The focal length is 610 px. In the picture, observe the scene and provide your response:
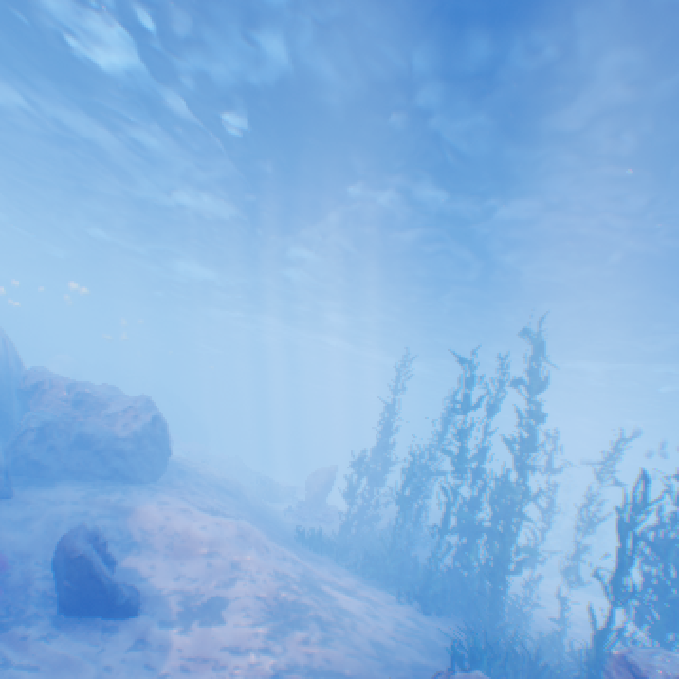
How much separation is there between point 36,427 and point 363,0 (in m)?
14.1

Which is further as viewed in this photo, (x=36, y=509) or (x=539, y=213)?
(x=539, y=213)

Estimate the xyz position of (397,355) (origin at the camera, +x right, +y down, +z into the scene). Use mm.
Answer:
(4328, 1618, 50563)

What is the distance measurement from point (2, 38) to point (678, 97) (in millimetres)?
17927

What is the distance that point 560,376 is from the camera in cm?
4361

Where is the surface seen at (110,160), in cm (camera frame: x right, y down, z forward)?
(-959, -730, 2507)

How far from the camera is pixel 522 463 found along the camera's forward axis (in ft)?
53.2

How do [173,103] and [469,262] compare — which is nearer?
[173,103]

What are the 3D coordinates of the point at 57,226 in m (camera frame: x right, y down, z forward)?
(-17.81, -6.97, 37.04)

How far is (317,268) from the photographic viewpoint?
32.8 meters

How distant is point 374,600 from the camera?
15.3m

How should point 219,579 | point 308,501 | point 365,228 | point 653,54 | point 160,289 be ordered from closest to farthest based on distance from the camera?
point 219,579 < point 653,54 < point 365,228 < point 308,501 < point 160,289

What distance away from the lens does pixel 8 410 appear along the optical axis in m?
19.7

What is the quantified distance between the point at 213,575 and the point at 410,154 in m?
13.6

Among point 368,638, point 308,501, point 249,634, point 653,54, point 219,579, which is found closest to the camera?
point 249,634

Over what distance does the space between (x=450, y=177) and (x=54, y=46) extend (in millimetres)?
12529

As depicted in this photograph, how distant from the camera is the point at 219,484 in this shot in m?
22.5

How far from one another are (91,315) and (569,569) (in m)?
69.6

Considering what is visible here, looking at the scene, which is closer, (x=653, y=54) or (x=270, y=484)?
(x=653, y=54)

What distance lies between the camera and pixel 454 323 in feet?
121

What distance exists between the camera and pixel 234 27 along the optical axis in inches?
613

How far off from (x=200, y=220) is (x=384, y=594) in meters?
20.2

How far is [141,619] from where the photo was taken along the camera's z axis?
1121cm
